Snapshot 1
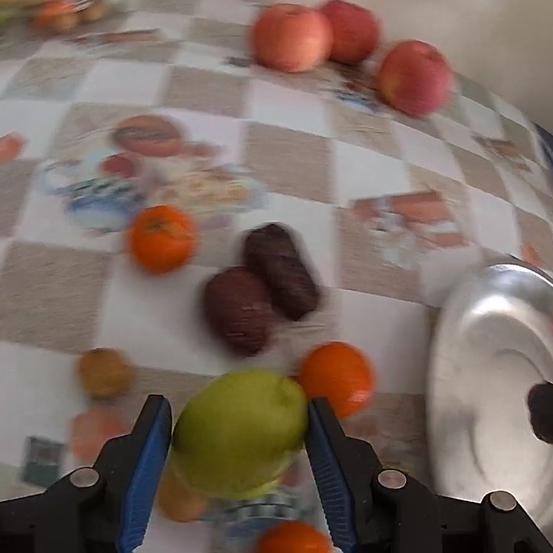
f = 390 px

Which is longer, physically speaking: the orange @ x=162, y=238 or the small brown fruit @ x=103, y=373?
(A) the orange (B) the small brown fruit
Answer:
(A) the orange
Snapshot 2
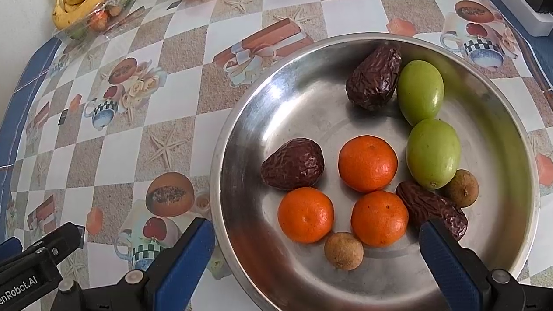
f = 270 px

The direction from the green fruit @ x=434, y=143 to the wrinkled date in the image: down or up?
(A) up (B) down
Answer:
(B) down
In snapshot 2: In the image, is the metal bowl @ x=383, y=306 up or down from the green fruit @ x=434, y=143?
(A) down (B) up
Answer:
(A) down
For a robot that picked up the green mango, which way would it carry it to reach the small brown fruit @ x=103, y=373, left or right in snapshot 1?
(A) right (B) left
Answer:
(B) left
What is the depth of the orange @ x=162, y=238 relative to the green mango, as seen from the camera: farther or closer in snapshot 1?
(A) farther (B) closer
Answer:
(A) farther
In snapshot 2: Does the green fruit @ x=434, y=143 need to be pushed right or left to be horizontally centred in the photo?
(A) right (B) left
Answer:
(B) left
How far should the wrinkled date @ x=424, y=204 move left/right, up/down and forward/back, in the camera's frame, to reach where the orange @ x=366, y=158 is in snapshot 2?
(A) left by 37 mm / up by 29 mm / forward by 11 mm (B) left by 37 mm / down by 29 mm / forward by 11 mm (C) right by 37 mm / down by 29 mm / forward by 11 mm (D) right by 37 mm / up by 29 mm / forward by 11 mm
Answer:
(A) left by 37 mm / up by 29 mm / forward by 11 mm
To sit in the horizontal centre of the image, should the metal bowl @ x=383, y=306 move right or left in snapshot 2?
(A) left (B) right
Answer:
(A) left
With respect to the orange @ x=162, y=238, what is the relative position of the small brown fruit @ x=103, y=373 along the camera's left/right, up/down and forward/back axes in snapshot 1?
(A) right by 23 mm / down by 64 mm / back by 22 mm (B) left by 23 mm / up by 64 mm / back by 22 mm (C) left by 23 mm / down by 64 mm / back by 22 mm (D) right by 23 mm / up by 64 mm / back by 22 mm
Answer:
(C) left by 23 mm / down by 64 mm / back by 22 mm
